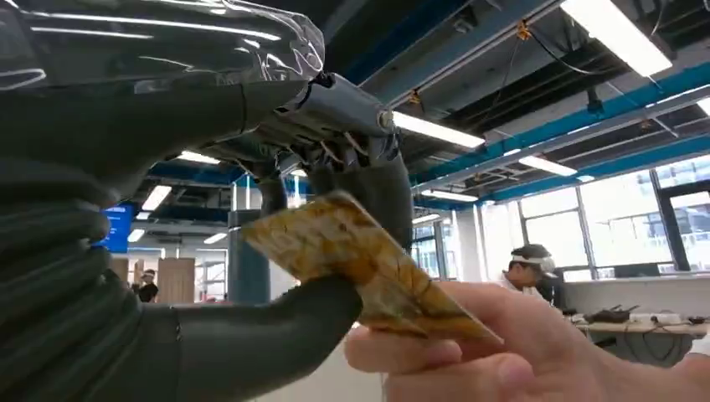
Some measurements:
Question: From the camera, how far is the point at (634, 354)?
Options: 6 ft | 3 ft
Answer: 6 ft

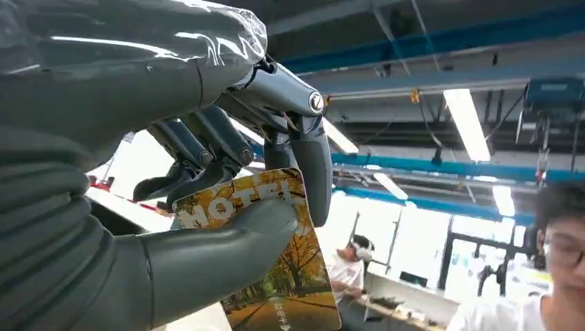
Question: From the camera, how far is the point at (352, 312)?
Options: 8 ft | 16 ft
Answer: 8 ft

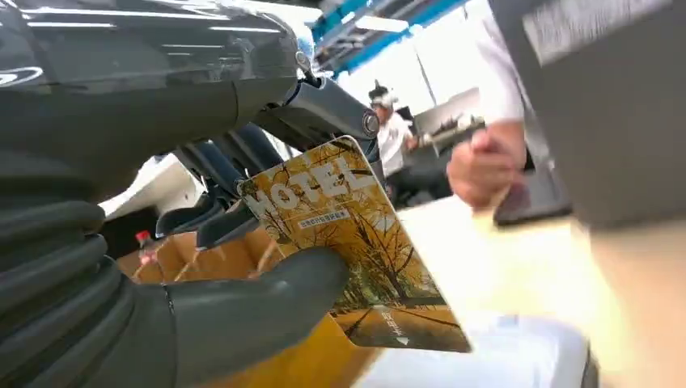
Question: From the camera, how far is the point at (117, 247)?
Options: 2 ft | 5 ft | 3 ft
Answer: 3 ft

